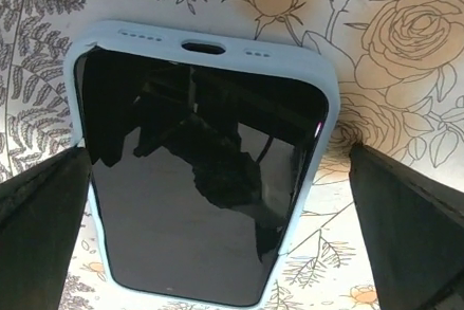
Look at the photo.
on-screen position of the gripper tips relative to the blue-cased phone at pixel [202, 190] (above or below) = above
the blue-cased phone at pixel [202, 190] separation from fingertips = 1.4 cm
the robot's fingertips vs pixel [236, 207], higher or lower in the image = higher
